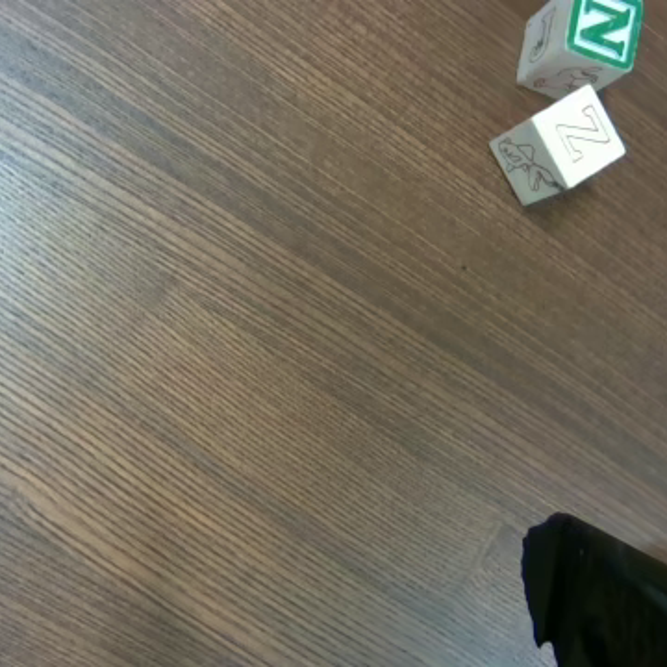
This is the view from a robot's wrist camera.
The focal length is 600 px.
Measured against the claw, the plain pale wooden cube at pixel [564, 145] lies right.
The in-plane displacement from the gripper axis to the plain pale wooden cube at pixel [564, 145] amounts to 11.8 cm right and 3.7 cm up.
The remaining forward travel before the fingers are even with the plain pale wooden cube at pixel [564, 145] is 16.3 cm.
